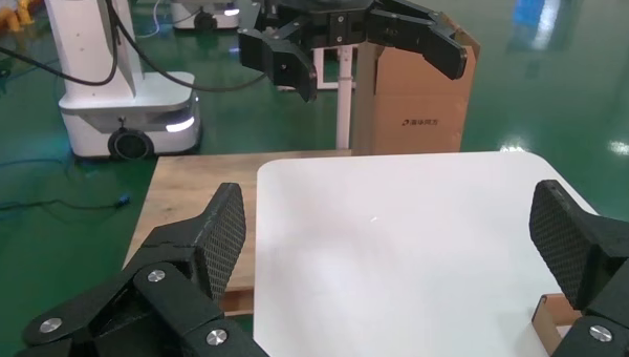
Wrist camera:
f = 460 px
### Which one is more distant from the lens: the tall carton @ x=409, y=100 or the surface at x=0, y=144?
surface at x=0, y=144

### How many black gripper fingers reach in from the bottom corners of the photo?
Two

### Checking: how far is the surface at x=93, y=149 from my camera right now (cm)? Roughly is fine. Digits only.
232

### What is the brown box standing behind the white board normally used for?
It is normally used for packing, storing or shipping goods.

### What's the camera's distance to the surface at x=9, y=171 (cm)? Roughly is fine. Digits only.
233

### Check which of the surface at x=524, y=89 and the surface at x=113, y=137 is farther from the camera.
surface at x=524, y=89

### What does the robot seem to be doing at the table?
Holding its open gripper over a bare white surface

